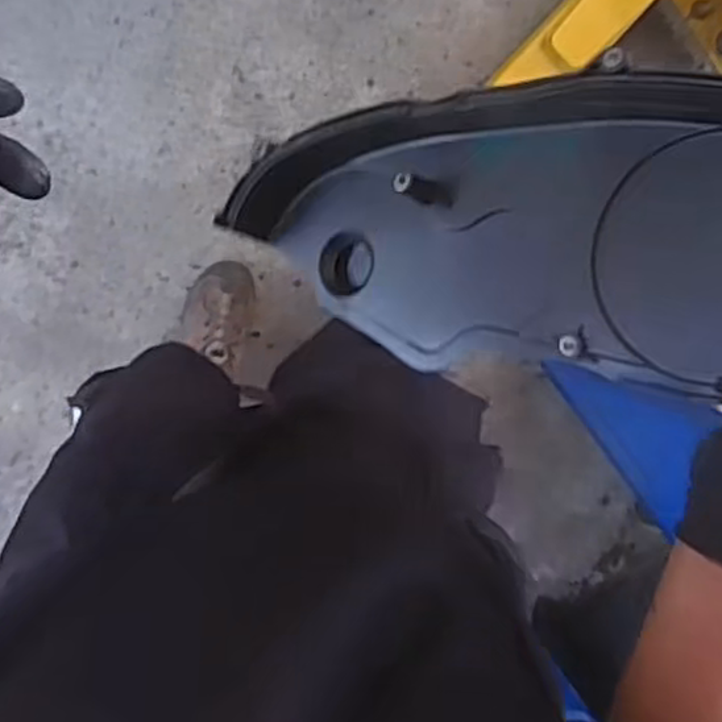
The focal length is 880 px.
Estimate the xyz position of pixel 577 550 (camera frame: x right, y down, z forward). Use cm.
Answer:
(39.9, 33.6, 160.9)

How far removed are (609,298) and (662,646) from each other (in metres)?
0.21

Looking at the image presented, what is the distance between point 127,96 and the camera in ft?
4.58

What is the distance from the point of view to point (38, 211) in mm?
1401

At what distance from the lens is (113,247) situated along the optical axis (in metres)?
1.43

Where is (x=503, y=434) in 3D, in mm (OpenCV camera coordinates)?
(267, 127, 1616)

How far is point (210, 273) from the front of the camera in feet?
4.72

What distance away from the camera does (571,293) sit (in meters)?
0.56

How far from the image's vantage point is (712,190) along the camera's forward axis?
0.51m

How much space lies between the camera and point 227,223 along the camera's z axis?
0.67 m

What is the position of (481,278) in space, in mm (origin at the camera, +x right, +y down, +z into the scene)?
(85, -60, 604)

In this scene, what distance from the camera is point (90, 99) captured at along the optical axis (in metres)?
1.38

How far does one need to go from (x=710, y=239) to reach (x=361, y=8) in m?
1.06

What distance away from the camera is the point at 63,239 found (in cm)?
141.6

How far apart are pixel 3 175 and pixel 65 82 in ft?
3.53

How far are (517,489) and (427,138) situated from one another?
1131 mm
